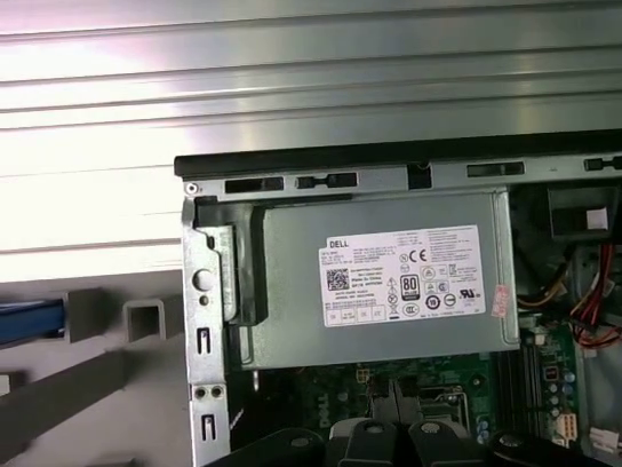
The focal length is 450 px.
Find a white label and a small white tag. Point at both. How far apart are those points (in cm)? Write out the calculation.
White label: at (400, 275), depth ≈ 21.5 cm
Small white tag: at (591, 219), depth ≈ 22.3 cm
Offset across the image ≈ 9.9 cm
Depth offset = 22.3 - 21.5 = 0.8 cm
Distance = sqrt(offset across the image^2 + depth offset^2) = sqrt(9.9^2 + 0.8^2) = 9.9 cm
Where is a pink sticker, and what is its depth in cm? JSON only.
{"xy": [500, 303], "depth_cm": 21.6}
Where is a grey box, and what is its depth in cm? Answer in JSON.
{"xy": [276, 329], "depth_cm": 21.3}
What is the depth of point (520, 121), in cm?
38.0
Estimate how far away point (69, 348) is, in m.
0.356
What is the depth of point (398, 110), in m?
0.378
